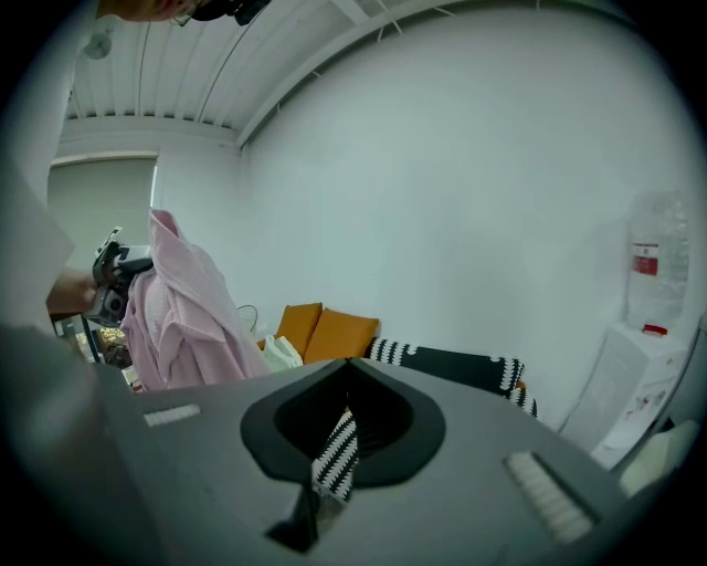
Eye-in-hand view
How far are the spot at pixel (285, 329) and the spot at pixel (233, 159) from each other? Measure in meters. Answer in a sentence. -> The Euclidean distance from the spot at pixel (285, 329) to the spot at pixel (233, 159) measures 2.37 m.
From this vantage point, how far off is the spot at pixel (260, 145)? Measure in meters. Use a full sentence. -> The distance from the camera to the spot at pixel (260, 145) comes out to 1.62 m.
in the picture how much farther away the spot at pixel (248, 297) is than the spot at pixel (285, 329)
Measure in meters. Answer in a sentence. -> Taking the spot at pixel (285, 329) as the reference, the spot at pixel (248, 297) is farther away by 0.68 m.
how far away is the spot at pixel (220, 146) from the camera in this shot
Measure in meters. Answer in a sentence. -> Along the camera's viewing axis, the spot at pixel (220, 146) is 1.53 m out.
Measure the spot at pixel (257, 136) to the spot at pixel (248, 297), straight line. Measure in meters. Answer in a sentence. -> The vector from the spot at pixel (257, 136) to the spot at pixel (248, 297) has a length of 2.18 m.
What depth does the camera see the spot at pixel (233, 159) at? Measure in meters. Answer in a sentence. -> The spot at pixel (233, 159) appears at a camera distance of 1.71 m.
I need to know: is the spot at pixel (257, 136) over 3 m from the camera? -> no
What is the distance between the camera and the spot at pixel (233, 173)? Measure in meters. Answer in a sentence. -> The spot at pixel (233, 173) is at a depth of 1.74 m.
